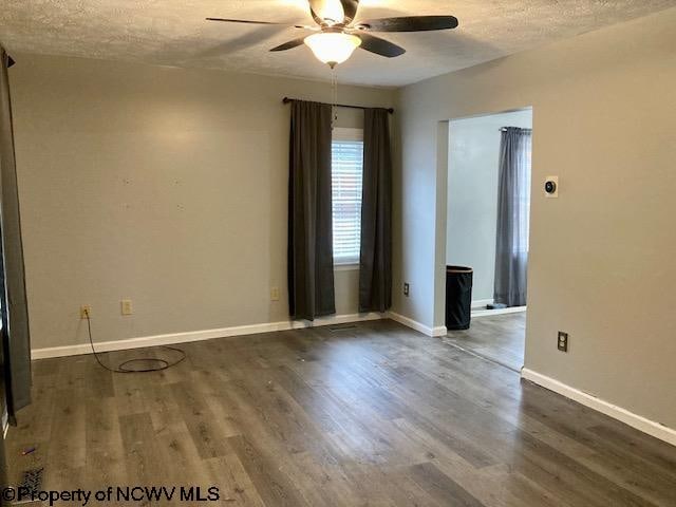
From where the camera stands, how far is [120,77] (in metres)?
4.26

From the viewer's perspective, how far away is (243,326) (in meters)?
4.95

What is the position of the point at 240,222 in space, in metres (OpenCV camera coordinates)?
(-0.87, -0.28, 4.81)

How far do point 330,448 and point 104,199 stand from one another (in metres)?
2.77

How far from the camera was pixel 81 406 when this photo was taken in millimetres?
3352

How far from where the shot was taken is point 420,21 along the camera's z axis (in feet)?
8.09

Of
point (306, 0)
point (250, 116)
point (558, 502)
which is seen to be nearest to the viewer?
point (558, 502)

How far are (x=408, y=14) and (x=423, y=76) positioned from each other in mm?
1776

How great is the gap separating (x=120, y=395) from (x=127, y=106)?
226 centimetres

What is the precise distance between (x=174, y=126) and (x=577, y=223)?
3186mm

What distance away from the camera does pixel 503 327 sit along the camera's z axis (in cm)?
527

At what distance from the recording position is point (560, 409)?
3344 mm

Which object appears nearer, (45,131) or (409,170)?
(45,131)

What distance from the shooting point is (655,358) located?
9.87ft

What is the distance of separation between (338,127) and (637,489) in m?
3.78

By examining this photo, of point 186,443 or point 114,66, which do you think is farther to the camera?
point 114,66

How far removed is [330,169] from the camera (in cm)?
504

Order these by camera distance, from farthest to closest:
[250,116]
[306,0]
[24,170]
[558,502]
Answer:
[250,116] → [24,170] → [306,0] → [558,502]

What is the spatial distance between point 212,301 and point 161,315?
17.8 inches

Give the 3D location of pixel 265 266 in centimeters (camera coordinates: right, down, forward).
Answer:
(-67, 12, 496)

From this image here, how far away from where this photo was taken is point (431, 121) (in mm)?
4820

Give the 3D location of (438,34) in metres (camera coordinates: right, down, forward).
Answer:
(0.63, -1.37, 3.36)

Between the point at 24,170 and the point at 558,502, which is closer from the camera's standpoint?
the point at 558,502
